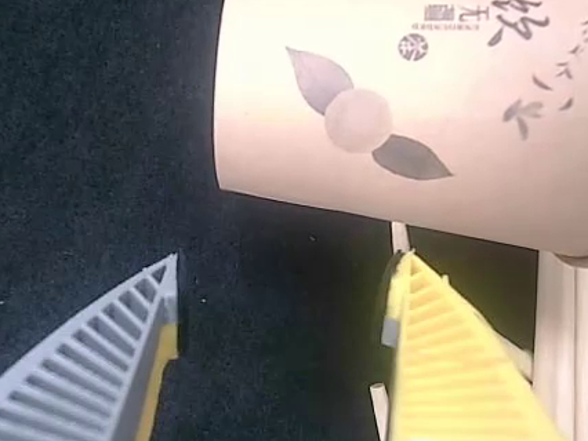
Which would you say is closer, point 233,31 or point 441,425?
point 441,425

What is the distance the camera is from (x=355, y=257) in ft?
0.591

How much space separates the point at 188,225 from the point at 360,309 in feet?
0.177

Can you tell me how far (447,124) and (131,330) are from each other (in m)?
0.068

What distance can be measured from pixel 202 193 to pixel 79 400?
93 millimetres

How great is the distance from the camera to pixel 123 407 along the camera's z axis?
0.297 ft

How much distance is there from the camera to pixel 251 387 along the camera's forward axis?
6.96 inches

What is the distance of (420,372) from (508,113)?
49 mm

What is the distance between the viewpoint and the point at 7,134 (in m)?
0.171

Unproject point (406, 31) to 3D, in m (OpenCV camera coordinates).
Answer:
(0.021, -0.036, 0.118)

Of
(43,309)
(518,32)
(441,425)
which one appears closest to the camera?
(441,425)

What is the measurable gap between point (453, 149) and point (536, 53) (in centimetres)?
2.2

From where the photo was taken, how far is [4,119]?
0.562 ft

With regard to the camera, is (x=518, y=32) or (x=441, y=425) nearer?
(x=441, y=425)

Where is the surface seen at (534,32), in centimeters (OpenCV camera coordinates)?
(4.3, -3.4, 11.5)

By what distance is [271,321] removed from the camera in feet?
0.583

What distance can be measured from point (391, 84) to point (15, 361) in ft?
0.414

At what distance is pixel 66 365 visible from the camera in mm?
96

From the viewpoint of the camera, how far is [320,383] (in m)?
0.179

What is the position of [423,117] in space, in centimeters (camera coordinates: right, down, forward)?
(2.4, -1.9, 11.9)

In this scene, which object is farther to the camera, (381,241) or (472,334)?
(381,241)

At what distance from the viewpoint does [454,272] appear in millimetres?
183

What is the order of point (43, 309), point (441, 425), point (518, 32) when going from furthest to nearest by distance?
point (43, 309) > point (518, 32) > point (441, 425)
